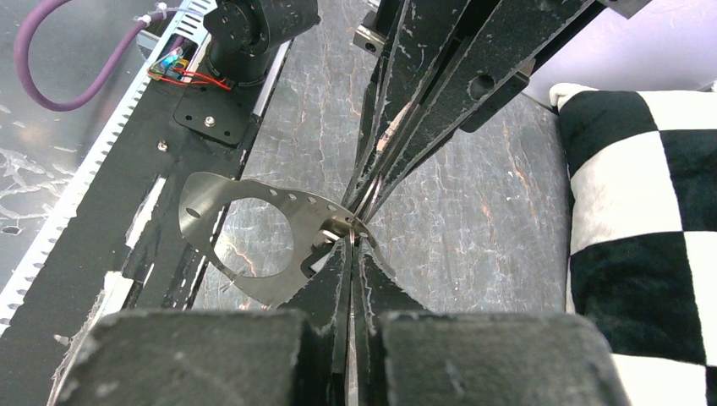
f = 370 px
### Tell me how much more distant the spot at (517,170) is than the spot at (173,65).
Something like 20.8 cm.

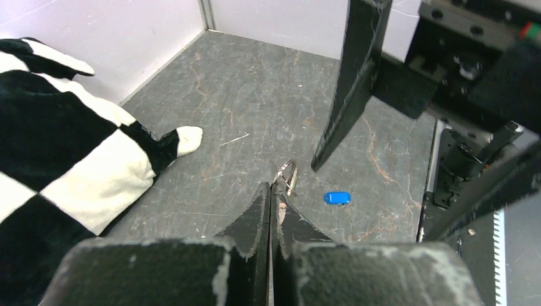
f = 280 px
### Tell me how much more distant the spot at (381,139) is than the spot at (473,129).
Something like 41.1 cm.

